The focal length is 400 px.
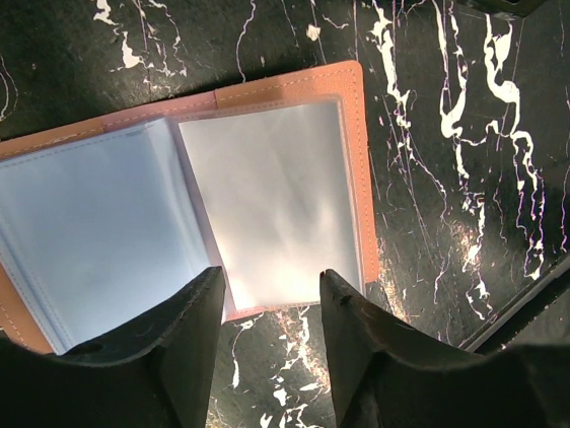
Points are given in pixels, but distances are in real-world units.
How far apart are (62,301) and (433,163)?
198 mm

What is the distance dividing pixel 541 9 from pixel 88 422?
288 mm

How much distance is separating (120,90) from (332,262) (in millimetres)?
103

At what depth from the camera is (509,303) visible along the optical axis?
32.1 cm

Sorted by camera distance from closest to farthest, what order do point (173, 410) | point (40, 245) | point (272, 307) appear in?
point (173, 410) → point (40, 245) → point (272, 307)

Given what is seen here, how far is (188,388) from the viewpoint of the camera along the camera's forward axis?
0.304 feet

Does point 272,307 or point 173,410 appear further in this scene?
point 272,307

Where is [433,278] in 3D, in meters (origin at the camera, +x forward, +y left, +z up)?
(0.262, -0.098, -0.043)

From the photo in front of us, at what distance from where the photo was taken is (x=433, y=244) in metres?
0.252

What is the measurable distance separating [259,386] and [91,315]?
108mm

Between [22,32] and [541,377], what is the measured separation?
15.5 centimetres

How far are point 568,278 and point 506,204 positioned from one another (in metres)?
0.149

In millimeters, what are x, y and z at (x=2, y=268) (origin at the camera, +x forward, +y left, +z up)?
(133, 98, -19)

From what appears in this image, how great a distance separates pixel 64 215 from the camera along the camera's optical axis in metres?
0.135

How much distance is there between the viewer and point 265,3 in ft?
0.512

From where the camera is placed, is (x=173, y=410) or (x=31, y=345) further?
(x=31, y=345)

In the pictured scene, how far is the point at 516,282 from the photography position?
317 mm

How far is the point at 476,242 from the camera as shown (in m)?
0.273

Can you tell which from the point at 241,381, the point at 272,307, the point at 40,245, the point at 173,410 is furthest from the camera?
the point at 241,381

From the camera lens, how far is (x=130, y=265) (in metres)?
0.152

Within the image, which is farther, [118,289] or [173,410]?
[118,289]

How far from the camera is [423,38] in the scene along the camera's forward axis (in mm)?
197

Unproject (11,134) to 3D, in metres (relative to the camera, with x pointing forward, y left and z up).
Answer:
(0.129, 0.091, 0.027)
